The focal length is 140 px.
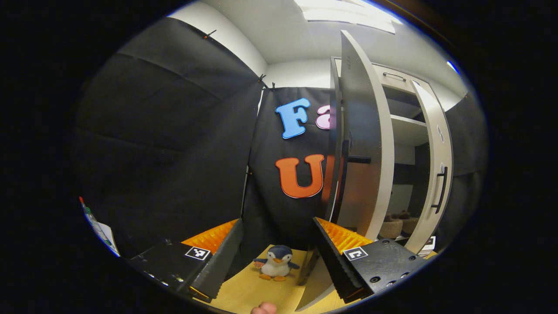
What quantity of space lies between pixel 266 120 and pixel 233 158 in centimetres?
42.9

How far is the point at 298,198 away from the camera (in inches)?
34.64

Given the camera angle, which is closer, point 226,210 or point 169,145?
point 169,145

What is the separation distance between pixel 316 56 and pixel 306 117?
1554 mm

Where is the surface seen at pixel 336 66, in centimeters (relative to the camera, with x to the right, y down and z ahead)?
(23.6, -42.2, 41.0)

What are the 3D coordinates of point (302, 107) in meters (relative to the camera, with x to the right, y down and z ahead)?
(0.186, -0.438, 0.991)

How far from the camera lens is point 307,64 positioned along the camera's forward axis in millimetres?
1590

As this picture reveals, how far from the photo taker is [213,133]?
688 millimetres

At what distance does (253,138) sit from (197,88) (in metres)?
0.579

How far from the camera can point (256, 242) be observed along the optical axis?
90.1 centimetres

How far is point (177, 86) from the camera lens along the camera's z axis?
43.6 centimetres

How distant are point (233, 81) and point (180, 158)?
0.640 meters

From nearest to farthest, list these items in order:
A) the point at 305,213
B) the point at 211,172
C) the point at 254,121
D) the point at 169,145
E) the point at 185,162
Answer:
the point at 169,145 < the point at 185,162 < the point at 211,172 < the point at 305,213 < the point at 254,121

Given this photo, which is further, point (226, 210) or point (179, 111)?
point (226, 210)

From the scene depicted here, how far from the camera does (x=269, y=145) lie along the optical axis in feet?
3.254

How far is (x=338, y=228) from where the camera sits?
11.1 cm

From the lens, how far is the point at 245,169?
954mm

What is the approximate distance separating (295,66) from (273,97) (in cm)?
112.7

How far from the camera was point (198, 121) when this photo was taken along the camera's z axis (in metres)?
0.590

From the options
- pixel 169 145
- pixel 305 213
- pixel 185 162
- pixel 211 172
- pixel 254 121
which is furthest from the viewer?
pixel 254 121

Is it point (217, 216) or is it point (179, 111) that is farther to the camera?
point (217, 216)

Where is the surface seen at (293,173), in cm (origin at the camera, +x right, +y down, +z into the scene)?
(10.1, 11.6, 91.6)

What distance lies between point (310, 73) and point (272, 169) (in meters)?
1.602
